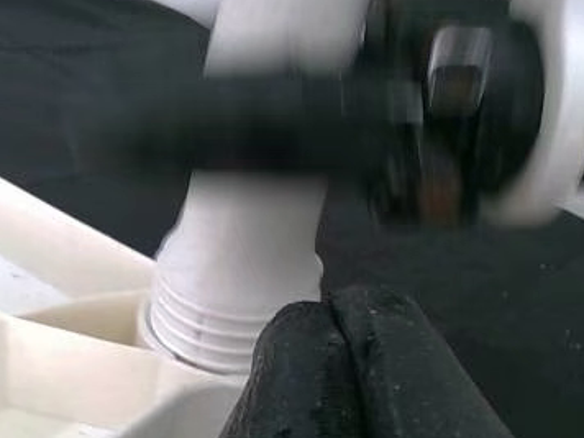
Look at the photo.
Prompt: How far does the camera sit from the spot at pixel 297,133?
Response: Roughly 156 millimetres from the viewpoint.

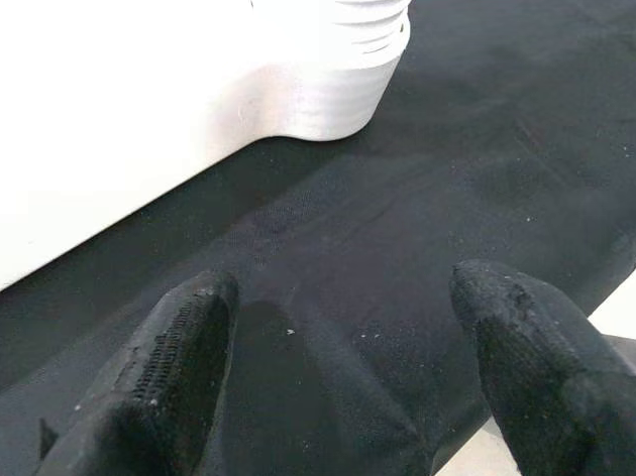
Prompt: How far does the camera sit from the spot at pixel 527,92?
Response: Roughly 197 millimetres from the viewpoint.

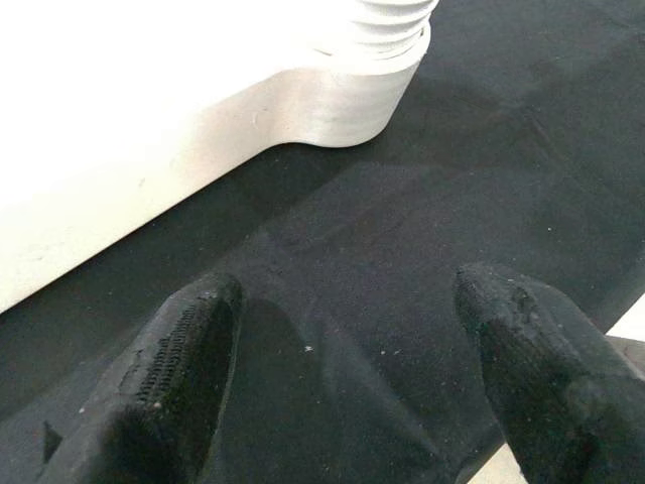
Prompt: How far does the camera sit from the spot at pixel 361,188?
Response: Roughly 150 millimetres from the viewpoint.

